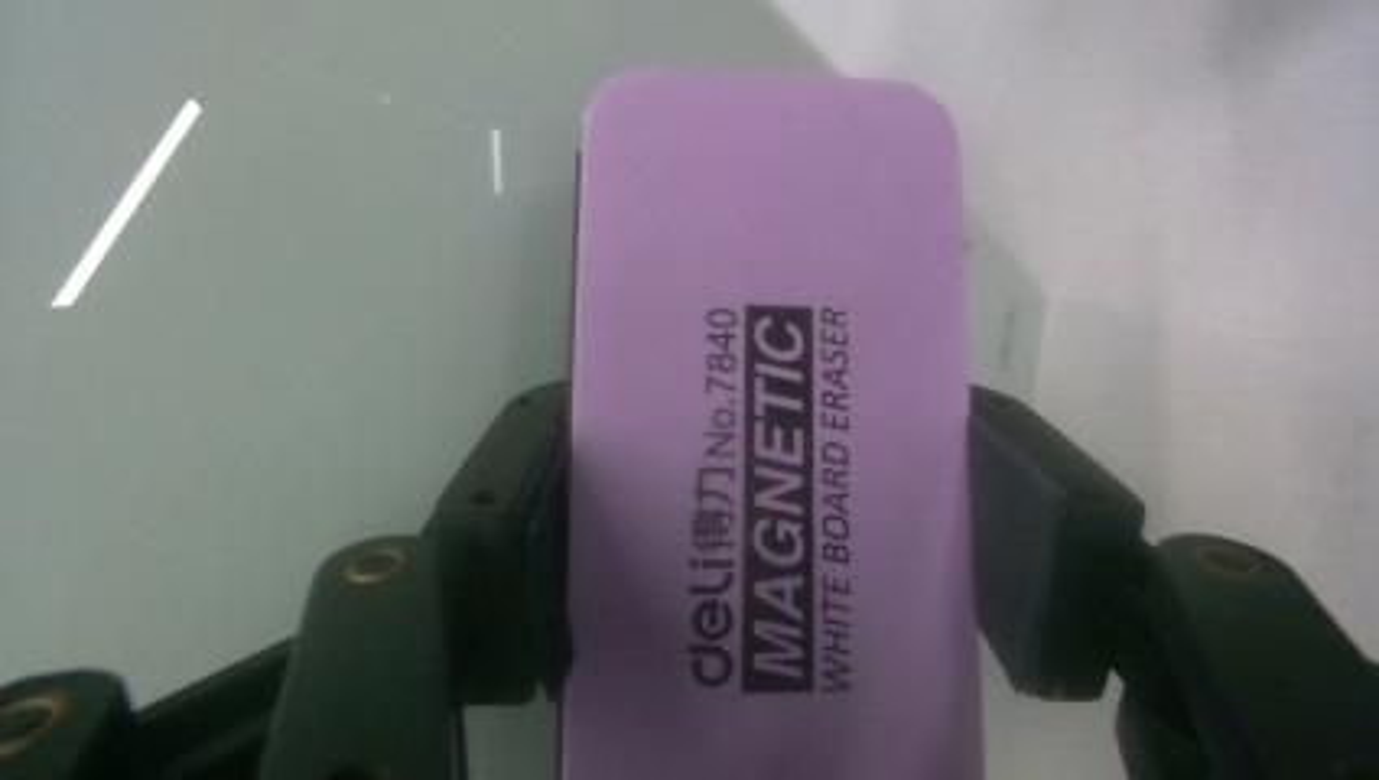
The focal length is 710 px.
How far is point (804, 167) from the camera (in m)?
0.09
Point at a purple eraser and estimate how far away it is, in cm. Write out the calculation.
Location: (772, 625)
Opposite edges: (574, 425), (964, 425)
Size in pixels = 964 - 574 = 390 px
Actual size ~ 4.5 cm
Distance = focal length * actual size / size in pixels = 710 * 4.5 / 390 = 8.2 cm
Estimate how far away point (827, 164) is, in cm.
8.5
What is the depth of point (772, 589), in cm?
7.6
